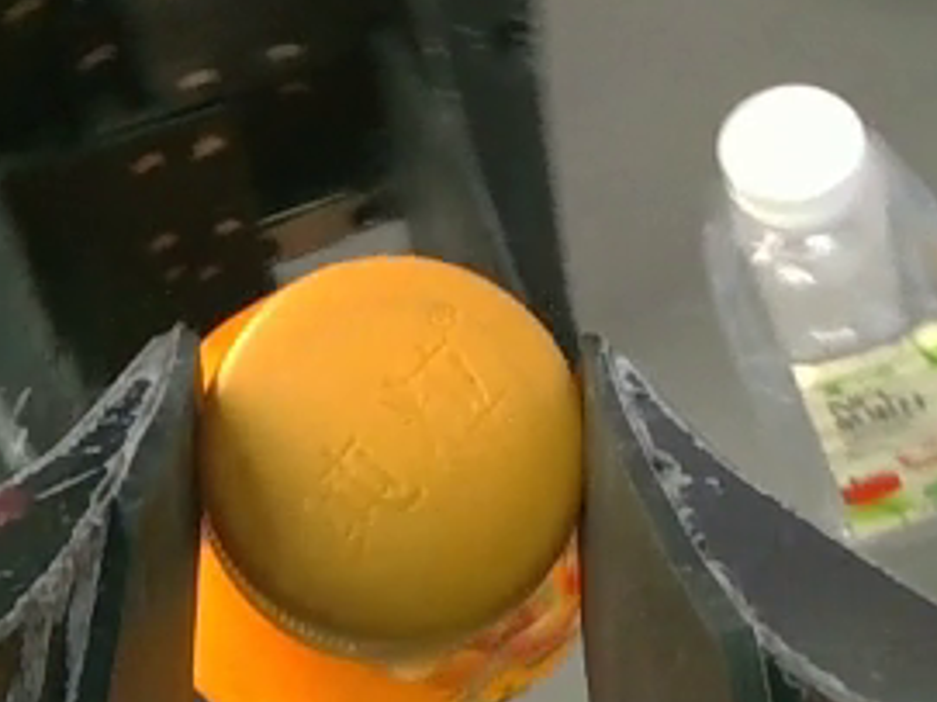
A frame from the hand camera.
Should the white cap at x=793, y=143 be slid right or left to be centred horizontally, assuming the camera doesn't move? Left.
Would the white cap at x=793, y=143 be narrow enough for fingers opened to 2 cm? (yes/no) No.
